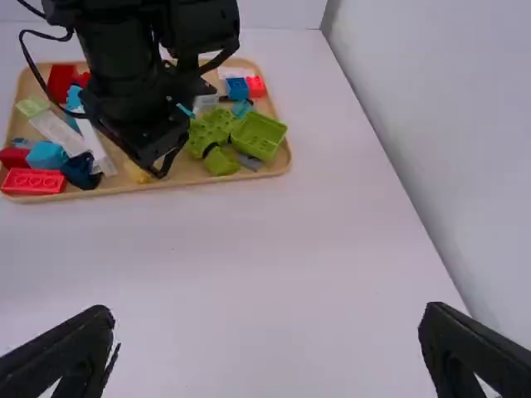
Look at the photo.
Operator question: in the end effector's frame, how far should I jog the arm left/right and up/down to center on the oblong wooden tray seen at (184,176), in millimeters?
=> 114 millimeters to the left; 89 millimeters down
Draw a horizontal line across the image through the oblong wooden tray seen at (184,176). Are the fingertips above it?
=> no
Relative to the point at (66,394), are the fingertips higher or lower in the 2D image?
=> higher
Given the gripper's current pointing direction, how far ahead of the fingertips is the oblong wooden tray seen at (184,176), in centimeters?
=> roughly 34.6 centimeters
